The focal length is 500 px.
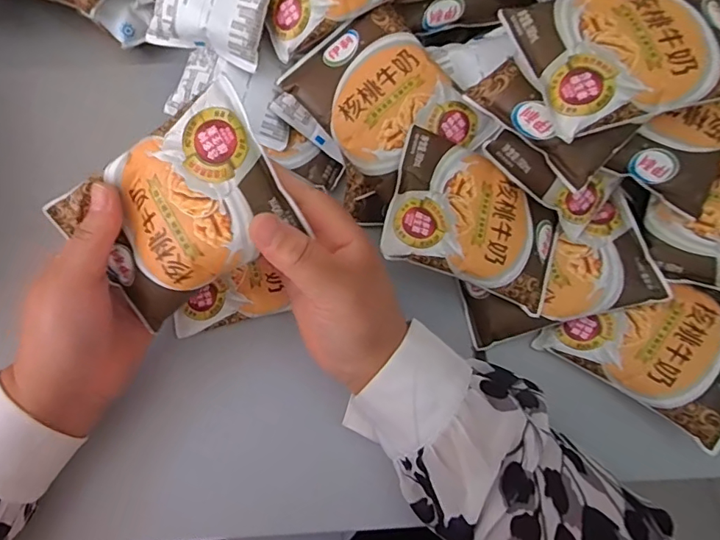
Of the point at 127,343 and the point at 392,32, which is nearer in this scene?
the point at 127,343

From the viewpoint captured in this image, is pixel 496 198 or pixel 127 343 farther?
pixel 496 198

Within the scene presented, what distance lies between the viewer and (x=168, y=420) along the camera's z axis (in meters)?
0.353

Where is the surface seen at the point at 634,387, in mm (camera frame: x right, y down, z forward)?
(186, 83, 372)

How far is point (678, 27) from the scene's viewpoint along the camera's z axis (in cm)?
33.7

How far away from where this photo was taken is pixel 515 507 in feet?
0.935

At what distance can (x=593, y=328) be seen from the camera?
1.261 feet

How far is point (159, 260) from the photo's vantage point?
0.905ft

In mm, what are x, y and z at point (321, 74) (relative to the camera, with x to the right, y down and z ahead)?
(-31, -140, 373)

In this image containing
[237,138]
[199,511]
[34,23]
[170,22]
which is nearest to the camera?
[237,138]

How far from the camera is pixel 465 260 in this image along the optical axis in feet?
1.164

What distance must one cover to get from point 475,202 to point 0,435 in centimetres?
33.2

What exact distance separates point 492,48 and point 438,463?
0.979ft

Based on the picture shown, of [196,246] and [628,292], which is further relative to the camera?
[628,292]

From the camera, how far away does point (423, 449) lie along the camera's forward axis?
29.6 centimetres

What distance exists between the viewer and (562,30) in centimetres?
33.8

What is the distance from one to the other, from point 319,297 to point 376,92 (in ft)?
0.573

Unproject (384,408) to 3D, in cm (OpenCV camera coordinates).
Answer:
(1.3, 8.2, 29.6)

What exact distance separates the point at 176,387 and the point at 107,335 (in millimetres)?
97

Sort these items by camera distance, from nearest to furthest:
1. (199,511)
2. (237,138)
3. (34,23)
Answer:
(237,138)
(199,511)
(34,23)

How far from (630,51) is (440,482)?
275 mm

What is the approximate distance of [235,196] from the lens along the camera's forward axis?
267 millimetres

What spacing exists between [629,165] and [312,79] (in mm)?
223
